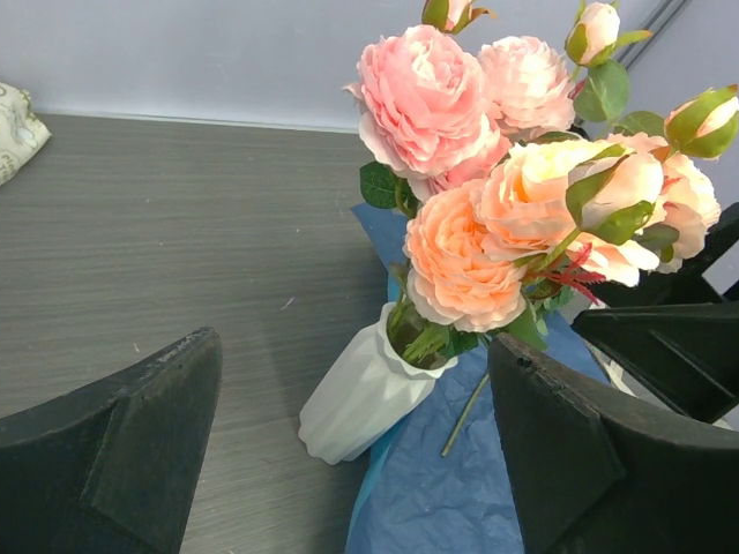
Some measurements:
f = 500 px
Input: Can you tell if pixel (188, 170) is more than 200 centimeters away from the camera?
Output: no
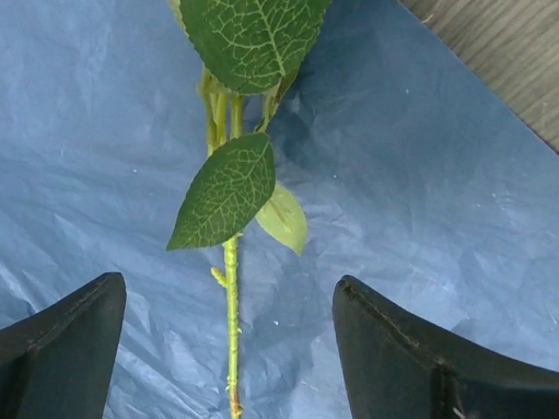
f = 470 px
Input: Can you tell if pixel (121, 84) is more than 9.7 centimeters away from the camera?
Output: yes
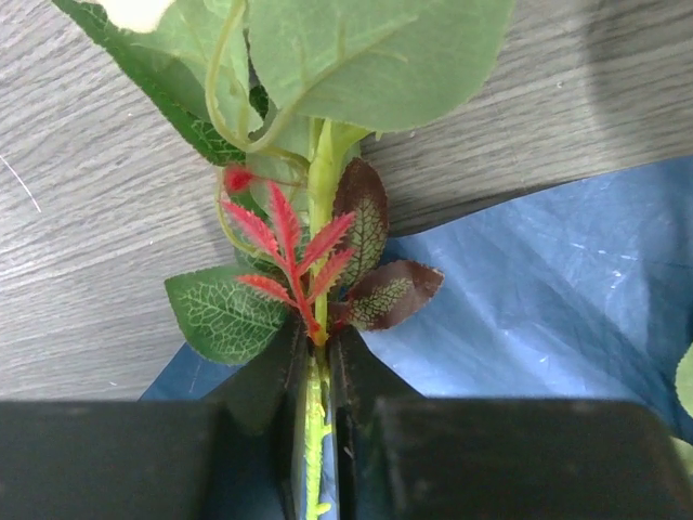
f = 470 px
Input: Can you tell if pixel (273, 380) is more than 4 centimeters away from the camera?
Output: yes
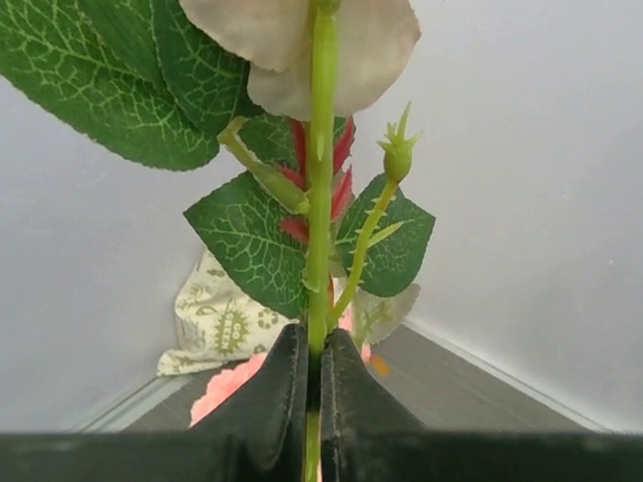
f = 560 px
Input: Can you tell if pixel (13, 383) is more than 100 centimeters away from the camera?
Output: no
